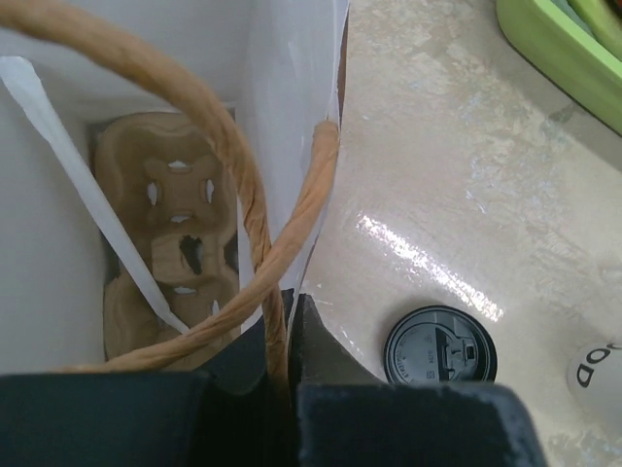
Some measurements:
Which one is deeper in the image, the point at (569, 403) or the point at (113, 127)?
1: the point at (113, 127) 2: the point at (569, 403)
2
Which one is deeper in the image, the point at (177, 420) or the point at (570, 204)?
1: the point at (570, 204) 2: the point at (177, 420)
1
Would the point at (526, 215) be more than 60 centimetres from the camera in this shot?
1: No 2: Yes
1
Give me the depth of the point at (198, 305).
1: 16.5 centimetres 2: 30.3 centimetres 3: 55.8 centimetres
2
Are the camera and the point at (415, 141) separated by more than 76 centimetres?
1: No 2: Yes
1
